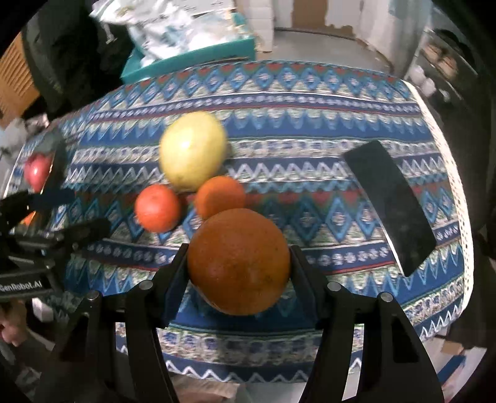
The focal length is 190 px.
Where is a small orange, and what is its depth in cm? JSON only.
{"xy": [220, 196], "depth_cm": 15.4}
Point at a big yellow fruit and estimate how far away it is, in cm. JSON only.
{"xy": [192, 150], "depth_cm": 15.7}
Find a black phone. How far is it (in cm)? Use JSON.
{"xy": [392, 205], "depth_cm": 16.2}
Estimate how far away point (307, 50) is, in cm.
89.0
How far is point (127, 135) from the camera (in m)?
0.234
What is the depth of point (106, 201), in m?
0.199
